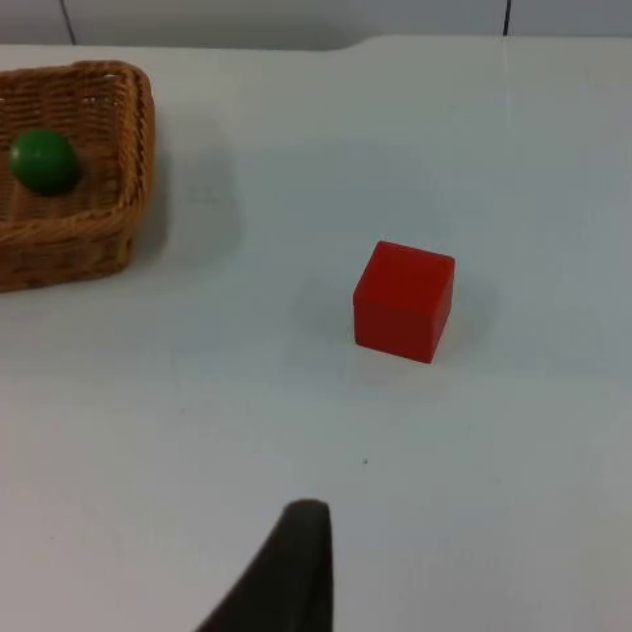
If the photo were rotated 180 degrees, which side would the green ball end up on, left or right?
Right.

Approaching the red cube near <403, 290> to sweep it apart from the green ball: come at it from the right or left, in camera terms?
Left.

